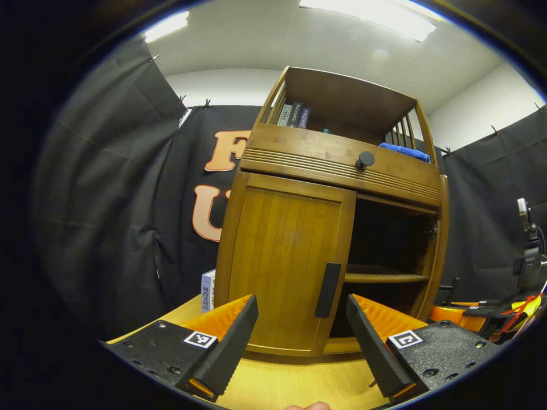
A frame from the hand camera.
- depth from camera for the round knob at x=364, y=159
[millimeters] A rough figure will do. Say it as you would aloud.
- Three hundred thirty-seven millimetres
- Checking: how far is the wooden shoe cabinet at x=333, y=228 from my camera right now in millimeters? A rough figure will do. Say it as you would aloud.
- Three hundred forty-three millimetres
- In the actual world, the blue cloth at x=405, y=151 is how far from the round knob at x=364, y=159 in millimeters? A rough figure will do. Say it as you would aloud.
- One hundred ninety-two millimetres
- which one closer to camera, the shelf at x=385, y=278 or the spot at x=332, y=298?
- The spot at x=332, y=298
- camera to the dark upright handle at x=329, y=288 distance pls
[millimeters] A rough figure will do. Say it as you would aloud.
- Three hundred millimetres
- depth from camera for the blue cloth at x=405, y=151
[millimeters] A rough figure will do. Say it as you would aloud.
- Three hundred ninety-one millimetres
